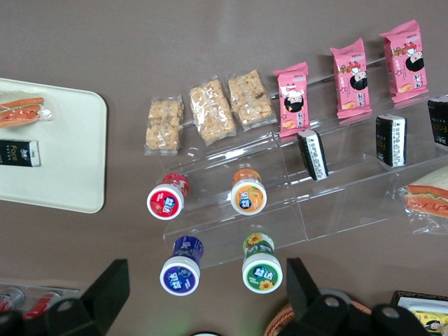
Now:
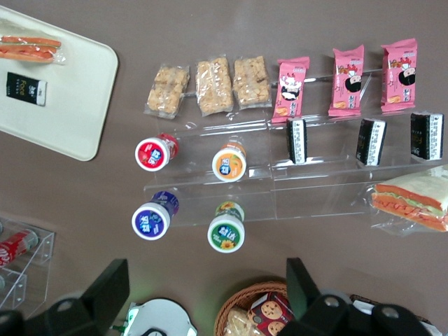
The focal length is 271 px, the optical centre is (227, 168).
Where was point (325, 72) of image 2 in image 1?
[324, 72]
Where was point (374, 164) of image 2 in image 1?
[401, 164]
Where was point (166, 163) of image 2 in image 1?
[181, 208]
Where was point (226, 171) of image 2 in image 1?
[247, 205]
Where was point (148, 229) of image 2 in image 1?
[179, 286]
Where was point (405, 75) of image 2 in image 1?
[412, 60]
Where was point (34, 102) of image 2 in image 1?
[29, 165]
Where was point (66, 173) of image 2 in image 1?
[77, 229]
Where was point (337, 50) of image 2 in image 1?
[334, 49]
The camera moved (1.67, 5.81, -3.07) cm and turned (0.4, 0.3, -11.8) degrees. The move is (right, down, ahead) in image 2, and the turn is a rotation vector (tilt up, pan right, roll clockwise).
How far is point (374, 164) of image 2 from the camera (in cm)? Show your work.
In image 1: (401, 164)
Lens distortion: small
Corrected for the turn = (401, 164) rotated by (-0.4, -0.3, 11.8) degrees = (396, 201)
Parallax in y = 201 - 164 = 37 px
Pixels from centre = 201 - 168 = 33 px
Depth = (focal length * move down - pixels from centre * move ahead) / parallax = (271 * 5.81 - 33 * (-3.07)) / 37 = (1574.51 - (-101.31)) / 37 = 1675.82 / 37 = 45.3 cm
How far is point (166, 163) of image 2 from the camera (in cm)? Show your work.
In image 1: (181, 208)
Lens distortion: small
Corrected for the turn = (181, 208) rotated by (-0.4, -0.3, 11.8) degrees = (172, 200)
Parallax in y = 200 - 163 = 37 px
Pixels from centre = 200 - 168 = 32 px
Depth = (focal length * move down - pixels from centre * move ahead) / parallax = (271 * 5.81 - 32 * (-3.07)) / 37 = (1574.51 - (-98.24)) / 37 = 1672.75 / 37 = 45.2 cm
